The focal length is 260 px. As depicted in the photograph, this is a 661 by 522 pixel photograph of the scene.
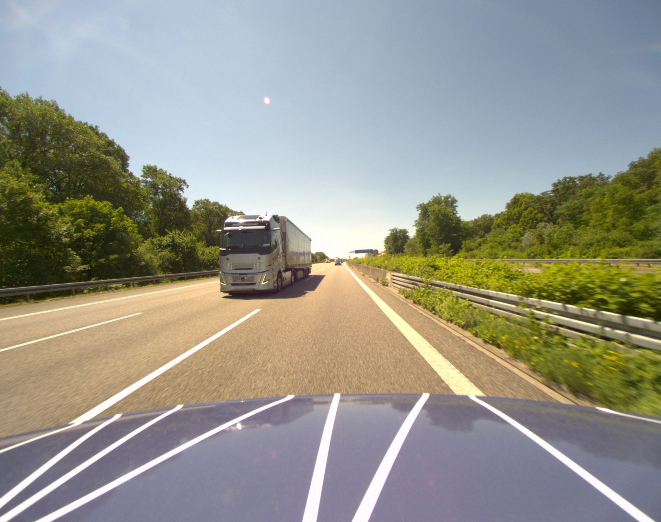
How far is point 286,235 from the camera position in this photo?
14.6 meters

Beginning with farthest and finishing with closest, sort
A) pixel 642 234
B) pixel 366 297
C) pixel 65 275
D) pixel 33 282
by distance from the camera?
1. pixel 642 234
2. pixel 65 275
3. pixel 33 282
4. pixel 366 297

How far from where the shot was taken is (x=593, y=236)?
2837cm

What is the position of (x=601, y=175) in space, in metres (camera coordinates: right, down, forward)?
(68.98, -21.53, 64.75)

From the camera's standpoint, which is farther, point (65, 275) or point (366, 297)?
point (65, 275)

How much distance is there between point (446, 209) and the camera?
64509mm

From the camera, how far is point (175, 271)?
27.9m

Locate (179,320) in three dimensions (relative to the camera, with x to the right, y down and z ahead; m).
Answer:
(-4.47, 1.77, 7.90)

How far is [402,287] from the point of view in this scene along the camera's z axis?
38.4 feet

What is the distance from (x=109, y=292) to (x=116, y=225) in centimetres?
891

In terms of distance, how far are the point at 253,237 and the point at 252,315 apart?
5.95 meters

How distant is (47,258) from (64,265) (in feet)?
2.79

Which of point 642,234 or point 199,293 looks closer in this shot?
point 199,293

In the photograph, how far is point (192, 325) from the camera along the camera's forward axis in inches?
284

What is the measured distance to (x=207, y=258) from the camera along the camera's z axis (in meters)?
33.8

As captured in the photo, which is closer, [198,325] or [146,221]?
[198,325]

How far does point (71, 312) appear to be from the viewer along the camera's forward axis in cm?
977

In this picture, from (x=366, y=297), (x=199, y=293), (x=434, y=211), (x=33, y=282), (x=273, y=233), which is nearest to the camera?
(x=366, y=297)

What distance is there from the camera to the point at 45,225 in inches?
618

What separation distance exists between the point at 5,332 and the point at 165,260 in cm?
2128

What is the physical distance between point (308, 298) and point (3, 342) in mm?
8245

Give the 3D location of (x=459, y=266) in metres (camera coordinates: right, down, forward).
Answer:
(5.40, 0.24, 10.81)

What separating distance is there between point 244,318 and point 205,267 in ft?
97.2
